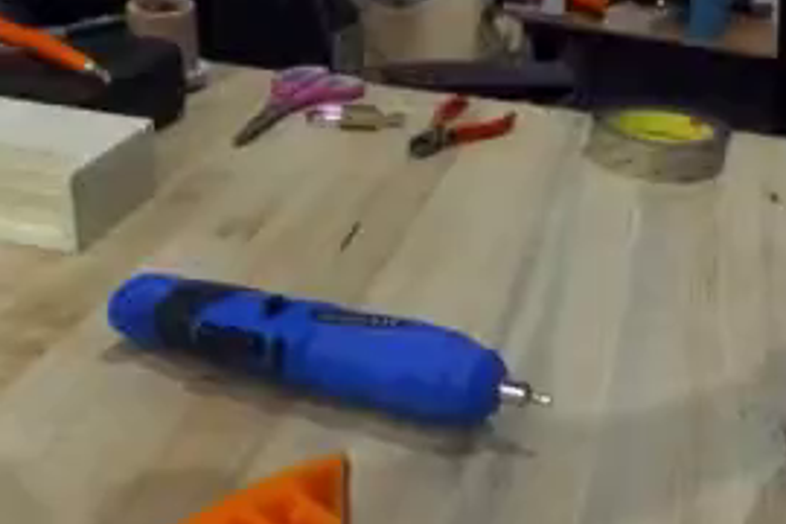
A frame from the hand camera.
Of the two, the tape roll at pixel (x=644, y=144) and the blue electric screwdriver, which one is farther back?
tape roll
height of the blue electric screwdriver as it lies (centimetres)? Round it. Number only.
4
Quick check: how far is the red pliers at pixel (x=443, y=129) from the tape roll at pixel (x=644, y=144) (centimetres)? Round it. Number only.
16
